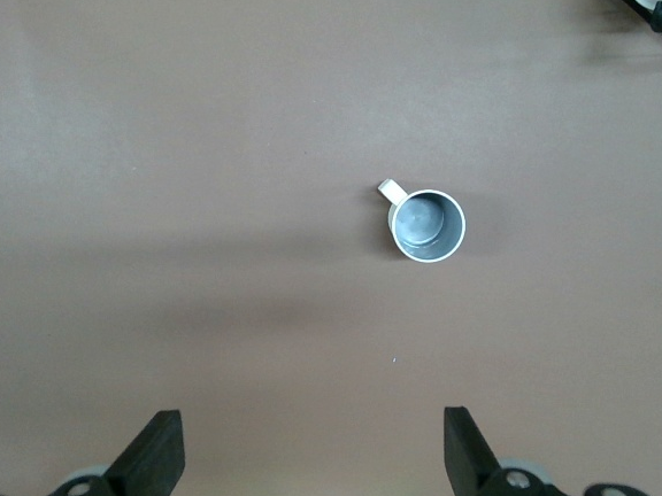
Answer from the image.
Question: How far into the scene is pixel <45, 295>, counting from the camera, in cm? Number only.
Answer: 64.3

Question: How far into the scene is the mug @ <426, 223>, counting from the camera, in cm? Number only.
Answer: 59.1

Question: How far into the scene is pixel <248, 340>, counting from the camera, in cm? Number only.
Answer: 63.9

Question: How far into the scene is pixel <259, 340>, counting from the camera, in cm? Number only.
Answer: 63.8

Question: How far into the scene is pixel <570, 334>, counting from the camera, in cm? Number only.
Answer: 61.1

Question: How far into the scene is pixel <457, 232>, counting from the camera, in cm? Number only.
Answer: 51.9

